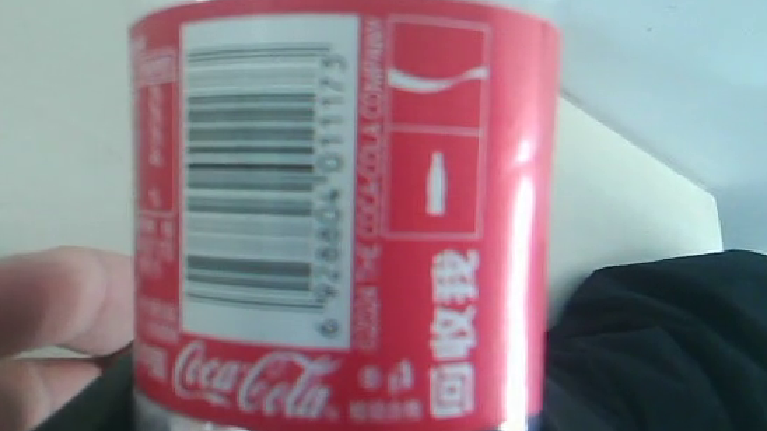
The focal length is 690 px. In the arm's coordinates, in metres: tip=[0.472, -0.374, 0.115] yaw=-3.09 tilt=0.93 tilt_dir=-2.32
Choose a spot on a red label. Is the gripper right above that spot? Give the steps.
Red label: pixel (342, 214)
Going straight down, the gripper lands at: (30, 386)
Offset right in the image ≈ -0.037 m (as if seen from straight overhead; perspective puts the point's pixel right of the landing spot)
Offset up in the image ≈ 0.020 m
Image right, in the arm's axes = (cos(yaw), sin(yaw)) = (cos(-3.09), sin(-3.09)) = (-0.999, -0.052)
Image up, in the arm's axes = (-sin(yaw), cos(yaw)) = (0.052, -0.999)
Move = offset right × image right + offset up × image up = -0.037 × (-0.999, -0.052) + 0.020 × (0.052, -0.999) = (0.038, -0.018) m
New position = tip + move = (0.472, -0.374) + (0.038, -0.018) = (0.510, -0.392) m
Distance to move = √(0.038² + (-0.018)²) = 0.042 m
Lined up (within 0.02 m)? 0.042 ≥ 0.02, so no
